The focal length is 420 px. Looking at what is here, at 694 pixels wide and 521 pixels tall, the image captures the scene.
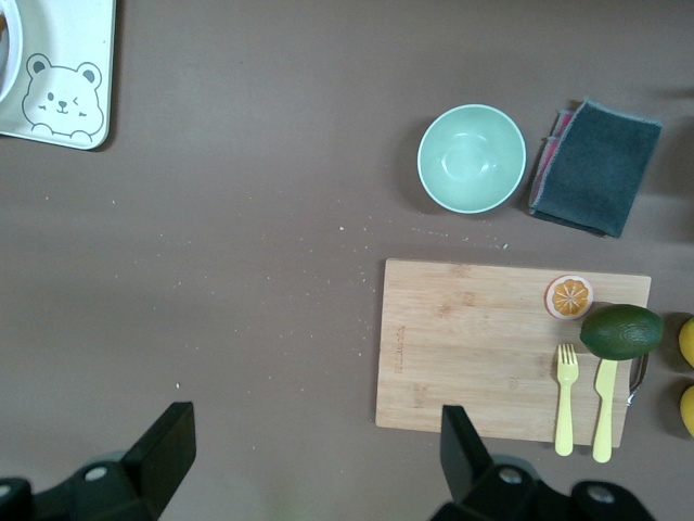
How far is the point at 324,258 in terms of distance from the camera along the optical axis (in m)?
0.564

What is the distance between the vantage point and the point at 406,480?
61.3 cm

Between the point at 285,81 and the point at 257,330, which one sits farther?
the point at 257,330

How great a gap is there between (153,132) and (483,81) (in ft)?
1.406

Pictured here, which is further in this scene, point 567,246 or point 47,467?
point 47,467

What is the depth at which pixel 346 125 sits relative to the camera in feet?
1.737

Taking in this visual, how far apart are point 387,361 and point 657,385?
14.02 inches

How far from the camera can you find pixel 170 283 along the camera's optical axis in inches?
23.38

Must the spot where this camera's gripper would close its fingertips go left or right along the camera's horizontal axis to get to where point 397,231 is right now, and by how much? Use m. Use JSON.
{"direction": "right", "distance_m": 0.073}

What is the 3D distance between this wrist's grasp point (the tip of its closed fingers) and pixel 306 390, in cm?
45.8

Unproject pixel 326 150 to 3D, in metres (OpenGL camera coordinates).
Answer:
(-0.029, 0.143, -0.538)

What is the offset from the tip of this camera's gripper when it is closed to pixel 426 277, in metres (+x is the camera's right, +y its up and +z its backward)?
(0.110, 0.041, -0.376)

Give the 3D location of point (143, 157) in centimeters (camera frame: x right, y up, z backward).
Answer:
(-27.9, 14.1, -56.4)

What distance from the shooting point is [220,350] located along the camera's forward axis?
60.5cm

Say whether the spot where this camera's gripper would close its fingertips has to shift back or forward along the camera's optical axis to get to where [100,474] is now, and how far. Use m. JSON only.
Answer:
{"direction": "back", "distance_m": 0.059}

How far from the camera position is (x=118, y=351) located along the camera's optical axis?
2.039 feet

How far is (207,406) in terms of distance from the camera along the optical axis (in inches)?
24.57

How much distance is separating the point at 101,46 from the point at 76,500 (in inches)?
24.05

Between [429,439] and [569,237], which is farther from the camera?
[429,439]

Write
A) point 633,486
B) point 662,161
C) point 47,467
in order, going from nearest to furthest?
point 662,161 < point 633,486 < point 47,467

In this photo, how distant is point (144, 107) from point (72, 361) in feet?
1.296

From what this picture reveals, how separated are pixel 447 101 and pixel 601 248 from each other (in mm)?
266

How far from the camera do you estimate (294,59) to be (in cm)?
52.1

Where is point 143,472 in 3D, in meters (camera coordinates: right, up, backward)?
(-0.056, -0.057, -0.114)

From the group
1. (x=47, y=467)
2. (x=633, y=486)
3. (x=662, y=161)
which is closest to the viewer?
(x=662, y=161)

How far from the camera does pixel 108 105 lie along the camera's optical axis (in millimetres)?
551

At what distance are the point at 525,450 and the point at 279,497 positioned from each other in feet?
1.223
